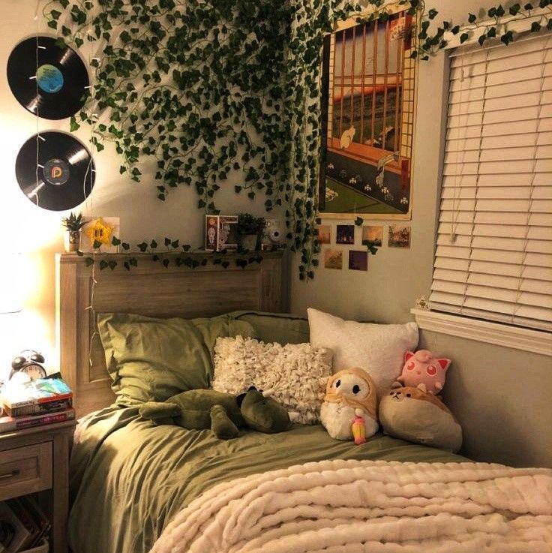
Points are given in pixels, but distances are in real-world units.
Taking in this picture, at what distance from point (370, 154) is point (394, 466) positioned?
4.95 feet

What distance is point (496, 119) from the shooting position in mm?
2336

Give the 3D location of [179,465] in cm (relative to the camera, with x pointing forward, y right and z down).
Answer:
(201, -33, 64)

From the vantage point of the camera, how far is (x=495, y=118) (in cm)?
234

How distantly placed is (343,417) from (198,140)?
1.56 metres

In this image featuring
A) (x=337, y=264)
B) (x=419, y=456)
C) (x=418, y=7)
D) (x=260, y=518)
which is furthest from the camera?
(x=337, y=264)

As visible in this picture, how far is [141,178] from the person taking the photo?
112 inches

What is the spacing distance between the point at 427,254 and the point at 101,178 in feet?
4.94

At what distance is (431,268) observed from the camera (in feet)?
8.50

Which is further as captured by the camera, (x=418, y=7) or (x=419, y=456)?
(x=418, y=7)

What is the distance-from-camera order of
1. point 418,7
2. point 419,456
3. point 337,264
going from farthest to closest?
point 337,264
point 418,7
point 419,456

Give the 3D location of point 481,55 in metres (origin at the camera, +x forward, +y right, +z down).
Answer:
(2.37, 0.82, -0.88)

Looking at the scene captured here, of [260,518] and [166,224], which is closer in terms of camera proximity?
[260,518]

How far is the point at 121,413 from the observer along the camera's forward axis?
95.1 inches

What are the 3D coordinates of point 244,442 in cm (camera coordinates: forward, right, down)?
(218, -12, 61)

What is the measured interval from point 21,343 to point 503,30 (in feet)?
7.62

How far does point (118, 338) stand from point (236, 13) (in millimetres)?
1731

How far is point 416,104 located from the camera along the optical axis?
2607 millimetres

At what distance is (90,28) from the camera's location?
262cm

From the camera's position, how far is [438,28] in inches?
96.5

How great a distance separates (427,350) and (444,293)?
0.26 meters

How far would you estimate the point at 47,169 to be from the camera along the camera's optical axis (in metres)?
2.57

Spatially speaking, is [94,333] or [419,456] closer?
[419,456]
